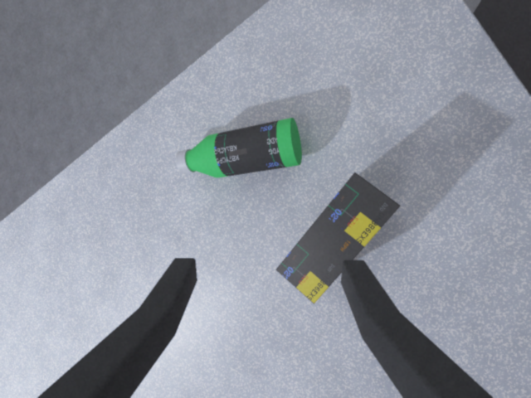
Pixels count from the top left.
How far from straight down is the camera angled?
About 18°
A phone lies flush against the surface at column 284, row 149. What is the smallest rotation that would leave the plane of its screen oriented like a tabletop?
About 24°
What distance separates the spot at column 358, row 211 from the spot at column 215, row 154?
About 16.8 centimeters
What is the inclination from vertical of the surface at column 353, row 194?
About 90°
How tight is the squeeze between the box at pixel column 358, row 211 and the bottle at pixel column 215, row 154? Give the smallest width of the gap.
About 5.5 centimeters
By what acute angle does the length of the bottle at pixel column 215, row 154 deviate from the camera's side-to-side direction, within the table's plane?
About 7°
